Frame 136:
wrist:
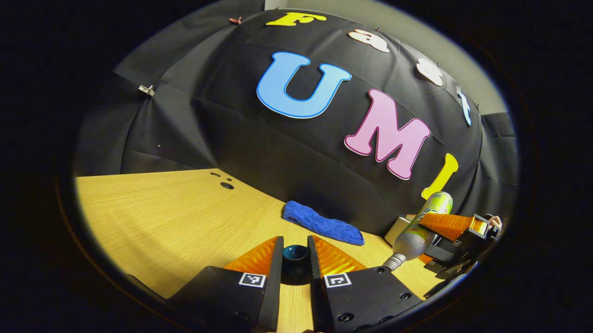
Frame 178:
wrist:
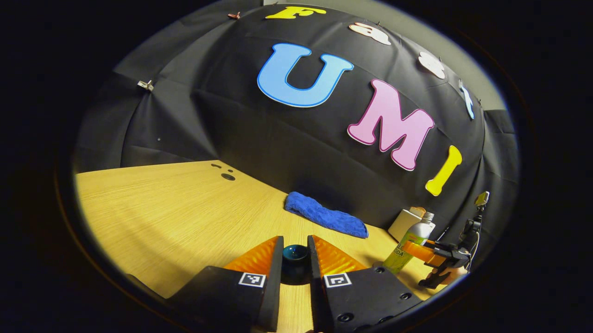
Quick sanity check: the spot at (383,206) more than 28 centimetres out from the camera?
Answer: yes
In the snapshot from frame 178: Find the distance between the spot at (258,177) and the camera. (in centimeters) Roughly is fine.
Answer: 59 centimetres
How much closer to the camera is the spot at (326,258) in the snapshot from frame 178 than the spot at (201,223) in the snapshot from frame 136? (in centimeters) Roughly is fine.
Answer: 14 centimetres
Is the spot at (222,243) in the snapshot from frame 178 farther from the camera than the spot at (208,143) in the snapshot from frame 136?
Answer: no
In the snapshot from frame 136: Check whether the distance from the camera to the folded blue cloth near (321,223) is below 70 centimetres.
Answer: yes
